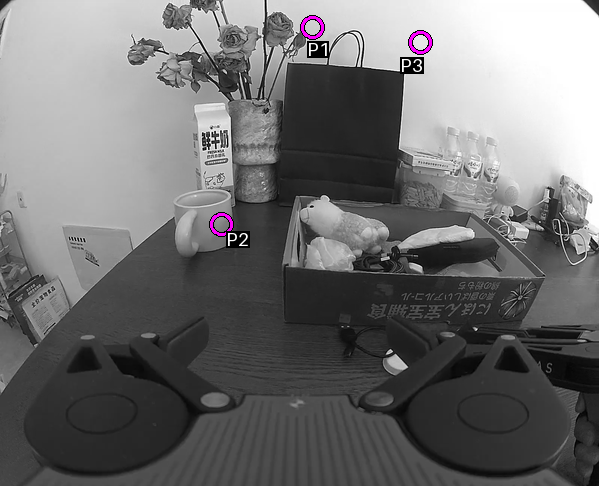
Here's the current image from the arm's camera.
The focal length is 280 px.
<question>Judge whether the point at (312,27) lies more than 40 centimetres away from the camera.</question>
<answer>yes</answer>
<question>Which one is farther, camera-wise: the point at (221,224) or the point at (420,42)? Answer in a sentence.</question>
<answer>My answer is the point at (420,42).</answer>
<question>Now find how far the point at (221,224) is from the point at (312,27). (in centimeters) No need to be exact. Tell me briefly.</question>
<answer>~54 centimetres</answer>
